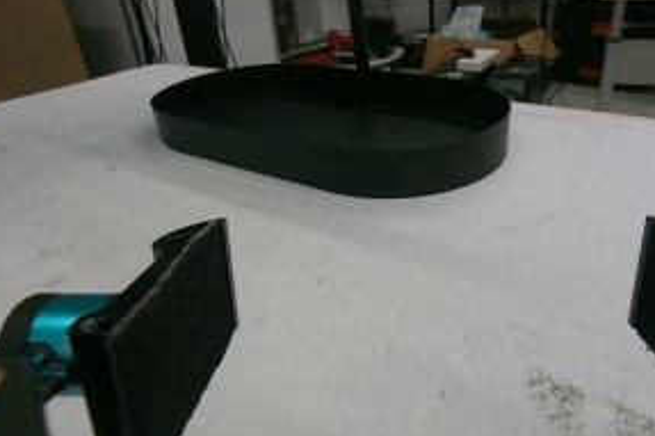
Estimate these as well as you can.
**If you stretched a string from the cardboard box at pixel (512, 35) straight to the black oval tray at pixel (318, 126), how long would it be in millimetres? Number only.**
2544

